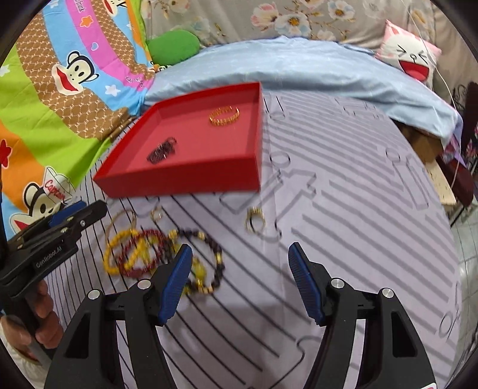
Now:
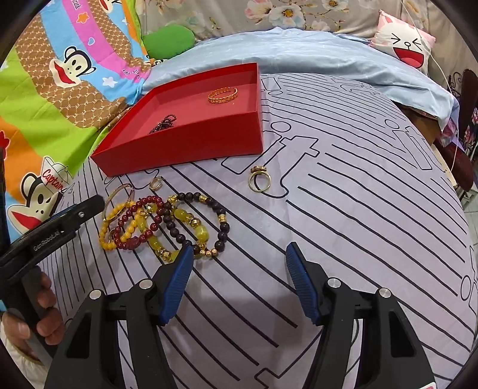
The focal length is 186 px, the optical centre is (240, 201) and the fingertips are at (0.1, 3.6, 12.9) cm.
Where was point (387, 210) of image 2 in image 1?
[376, 253]
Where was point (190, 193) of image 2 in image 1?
[189, 229]
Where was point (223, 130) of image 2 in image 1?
[222, 171]
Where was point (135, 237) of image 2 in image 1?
[138, 268]
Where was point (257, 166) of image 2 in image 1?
[254, 206]
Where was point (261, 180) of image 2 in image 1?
[256, 222]
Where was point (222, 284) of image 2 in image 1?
[217, 317]
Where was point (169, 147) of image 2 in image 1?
[169, 180]
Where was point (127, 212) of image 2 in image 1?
[130, 241]
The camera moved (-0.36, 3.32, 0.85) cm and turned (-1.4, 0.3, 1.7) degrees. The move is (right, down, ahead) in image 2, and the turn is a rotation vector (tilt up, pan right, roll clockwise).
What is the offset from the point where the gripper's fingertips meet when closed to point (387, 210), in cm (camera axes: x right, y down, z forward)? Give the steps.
Same point in image 1: (376, 253)
Lens distortion: too large to triangulate
Depth by eye ≈ 12.4 cm
Right of the camera ≈ 12.9 cm
Down from the camera ≈ 0.8 cm
Offset = (right, down, depth) − fingertips = (12.9, 0.8, 12.4) − (0.1, 3.6, 12.9) = (12.8, -2.8, -0.5) cm
Is that point where the fingertips would close? no
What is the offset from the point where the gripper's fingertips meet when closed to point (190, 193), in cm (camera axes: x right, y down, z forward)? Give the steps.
Same point in image 1: (189, 229)
Lens distortion: small
With the camera's turn undone = (189, 229) rotated by (1.4, -0.3, -1.7) degrees = (189, 226)
Disparity in y = 226 − 193 = 33 px
Pixels from centre = 226 − 201 = 25 px
Depth = (focal length × move down − pixels from centre × move ahead) ÷ disparity = (186 × 3.32 − 25 × 0.85) ÷ 33 = (617.52 − 21.25) ÷ 33 = 596.27 ÷ 33 = 18.1 cm
Right of the camera = (x − centre x) × depth ÷ focal length = (190 − 240) × 18.1 ÷ 186 = -4.9 cm
Down from the camera = (y − centre y) × depth ÷ focal length = (193 − 201) × 18.1 ÷ 186 = -0.8 cm
Offset = (right, down, depth) − fingertips = (-4.9, -0.8, 18.1) − (0.1, 3.6, 12.9) = (-5.0, -4.4, 5.2) cm
Is that point where the fingertips would close? no
